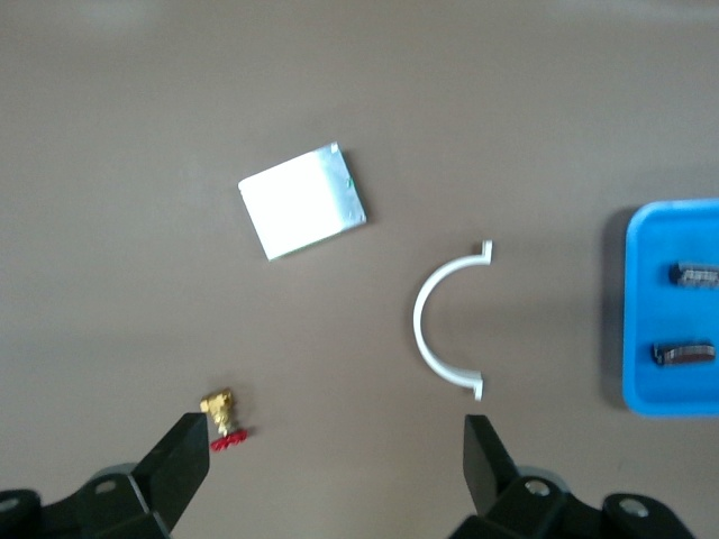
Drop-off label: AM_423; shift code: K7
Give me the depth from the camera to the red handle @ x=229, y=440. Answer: It's roughly 58.2 centimetres from the lens.
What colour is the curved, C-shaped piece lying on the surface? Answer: The curved piece is white.
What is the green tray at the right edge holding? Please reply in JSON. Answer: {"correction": "The tray is blue, not green", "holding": "two small dark objects"}
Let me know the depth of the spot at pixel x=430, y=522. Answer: 60.6 centimetres or so.
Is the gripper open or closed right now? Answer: It's open.
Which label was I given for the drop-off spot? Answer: The drop-off label is AM_423.
